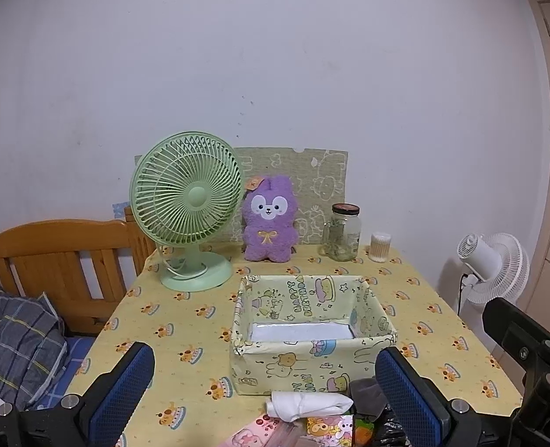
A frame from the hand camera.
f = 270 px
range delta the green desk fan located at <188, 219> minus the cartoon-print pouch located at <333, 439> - 0.257 m
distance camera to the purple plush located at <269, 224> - 0.665 m
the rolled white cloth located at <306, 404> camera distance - 0.224 m
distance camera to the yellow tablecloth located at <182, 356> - 0.356 m
